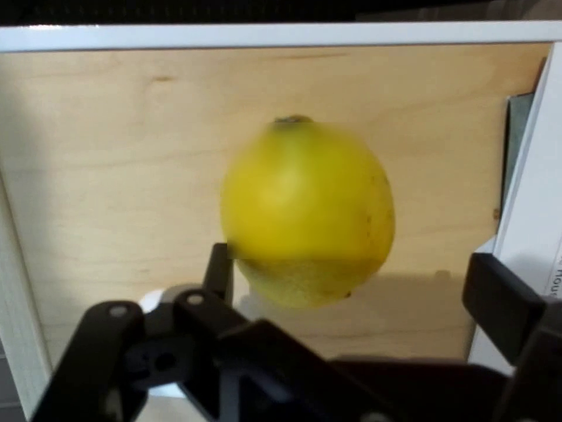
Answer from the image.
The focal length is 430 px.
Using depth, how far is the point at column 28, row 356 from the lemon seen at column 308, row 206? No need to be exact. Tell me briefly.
roughly 168mm
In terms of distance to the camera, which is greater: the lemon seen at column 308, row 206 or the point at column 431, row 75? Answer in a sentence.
The point at column 431, row 75 sits farther back.
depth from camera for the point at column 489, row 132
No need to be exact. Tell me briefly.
203mm or so.
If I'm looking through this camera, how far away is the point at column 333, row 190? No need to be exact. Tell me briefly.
151mm from the camera.
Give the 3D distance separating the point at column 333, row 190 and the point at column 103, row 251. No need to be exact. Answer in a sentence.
I'd say 117mm.
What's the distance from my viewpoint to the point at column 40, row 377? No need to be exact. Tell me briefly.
Roughly 220mm from the viewpoint.
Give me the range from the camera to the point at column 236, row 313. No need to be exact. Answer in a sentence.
The point at column 236, row 313 sits about 110mm away.
